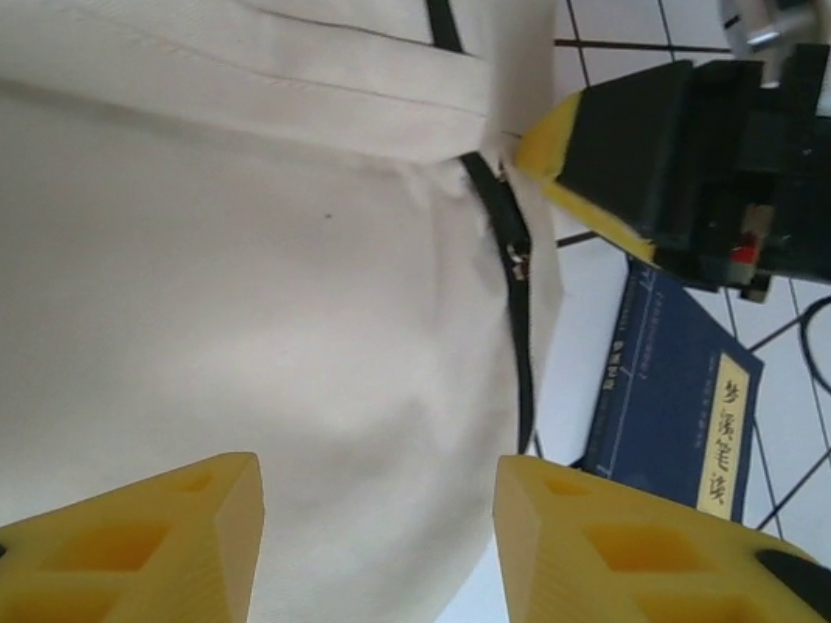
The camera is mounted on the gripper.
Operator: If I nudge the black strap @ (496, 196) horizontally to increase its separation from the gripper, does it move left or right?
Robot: Right
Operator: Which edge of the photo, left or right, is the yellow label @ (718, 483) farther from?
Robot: Left
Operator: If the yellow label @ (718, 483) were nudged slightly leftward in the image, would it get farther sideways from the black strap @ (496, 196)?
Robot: No
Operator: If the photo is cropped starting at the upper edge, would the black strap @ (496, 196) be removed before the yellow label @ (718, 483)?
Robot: Yes
